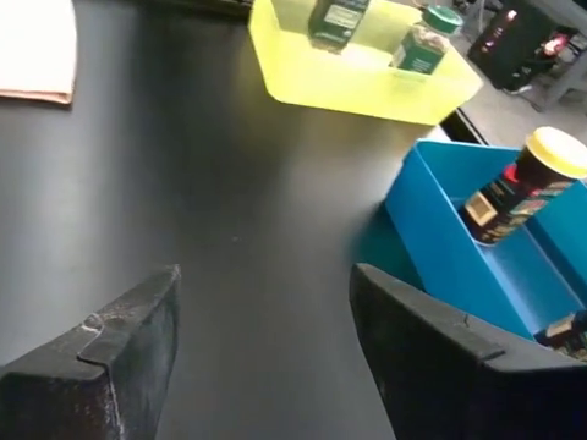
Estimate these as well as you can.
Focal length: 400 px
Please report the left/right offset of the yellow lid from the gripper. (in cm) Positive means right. 24.2
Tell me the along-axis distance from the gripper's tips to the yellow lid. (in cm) 22.0
